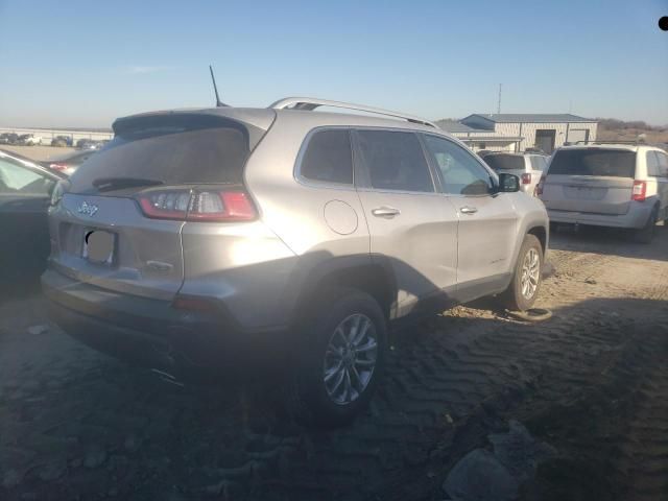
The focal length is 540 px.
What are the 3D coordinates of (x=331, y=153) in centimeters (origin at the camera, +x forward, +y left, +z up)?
(332, 2, 59)

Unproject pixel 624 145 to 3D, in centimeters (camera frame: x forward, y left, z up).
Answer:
(977, -522, 188)

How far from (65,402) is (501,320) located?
3.75 meters

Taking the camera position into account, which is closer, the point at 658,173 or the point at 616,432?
the point at 616,432

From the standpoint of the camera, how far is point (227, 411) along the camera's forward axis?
3367 mm

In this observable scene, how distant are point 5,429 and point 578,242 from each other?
371 inches

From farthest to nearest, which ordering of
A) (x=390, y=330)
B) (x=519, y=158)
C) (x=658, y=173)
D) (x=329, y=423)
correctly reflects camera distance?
1. (x=519, y=158)
2. (x=658, y=173)
3. (x=390, y=330)
4. (x=329, y=423)

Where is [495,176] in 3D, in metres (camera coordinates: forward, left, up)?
(4.97, -1.47, 0.67)

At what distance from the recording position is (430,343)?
14.8 ft

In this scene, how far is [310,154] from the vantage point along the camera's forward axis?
3.17 m

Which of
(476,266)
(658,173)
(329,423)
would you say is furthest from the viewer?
(658,173)

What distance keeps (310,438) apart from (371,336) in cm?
72

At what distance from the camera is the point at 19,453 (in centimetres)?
288

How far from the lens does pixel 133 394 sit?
11.6 feet

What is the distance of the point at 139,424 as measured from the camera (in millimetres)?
3188

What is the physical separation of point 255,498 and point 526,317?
3.53 meters

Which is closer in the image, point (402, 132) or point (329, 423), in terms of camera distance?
point (329, 423)

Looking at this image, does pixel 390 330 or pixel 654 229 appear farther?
pixel 654 229

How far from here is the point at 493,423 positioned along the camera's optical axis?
3270 mm

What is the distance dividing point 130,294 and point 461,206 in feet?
8.41

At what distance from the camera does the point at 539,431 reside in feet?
10.4

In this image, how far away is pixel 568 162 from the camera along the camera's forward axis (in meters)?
10.1

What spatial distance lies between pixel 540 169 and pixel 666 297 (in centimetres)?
1142
